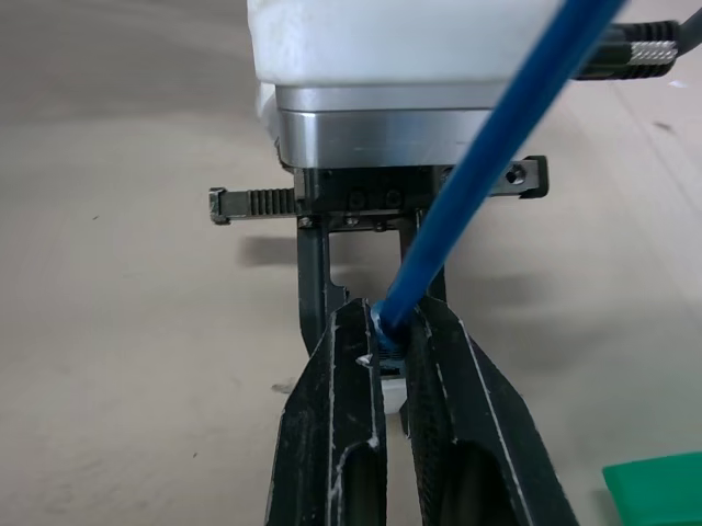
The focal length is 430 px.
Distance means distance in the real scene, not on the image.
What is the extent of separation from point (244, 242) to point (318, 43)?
11.2 centimetres

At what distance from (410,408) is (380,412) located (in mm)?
23

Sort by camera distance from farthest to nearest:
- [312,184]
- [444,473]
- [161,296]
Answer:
[161,296]
[312,184]
[444,473]

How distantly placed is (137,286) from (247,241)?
0.042 meters

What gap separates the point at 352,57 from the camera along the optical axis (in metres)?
0.064

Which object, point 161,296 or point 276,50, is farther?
point 161,296

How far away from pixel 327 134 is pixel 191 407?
105 millimetres

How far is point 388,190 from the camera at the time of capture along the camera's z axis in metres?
0.118

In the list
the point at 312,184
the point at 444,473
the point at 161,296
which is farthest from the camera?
the point at 161,296

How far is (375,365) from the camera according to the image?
0.070 m

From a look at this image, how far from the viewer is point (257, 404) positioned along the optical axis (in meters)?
0.141

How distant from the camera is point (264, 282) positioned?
16.0 centimetres

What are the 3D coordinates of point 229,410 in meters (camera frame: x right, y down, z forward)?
(-0.037, 0.047, 0.139)

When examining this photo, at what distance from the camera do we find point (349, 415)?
6.1 cm

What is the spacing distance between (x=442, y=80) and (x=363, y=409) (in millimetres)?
51

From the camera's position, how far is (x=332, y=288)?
132 mm

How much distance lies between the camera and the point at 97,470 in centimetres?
12.6

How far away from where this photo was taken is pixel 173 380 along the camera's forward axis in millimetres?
141

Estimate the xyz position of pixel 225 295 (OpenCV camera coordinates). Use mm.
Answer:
(-43, 11, 156)

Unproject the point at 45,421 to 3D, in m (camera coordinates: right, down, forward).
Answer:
(-0.091, 0.048, 0.130)

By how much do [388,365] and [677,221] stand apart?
0.585ft

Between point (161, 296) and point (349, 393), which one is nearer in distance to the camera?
point (349, 393)

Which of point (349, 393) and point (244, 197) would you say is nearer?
point (349, 393)
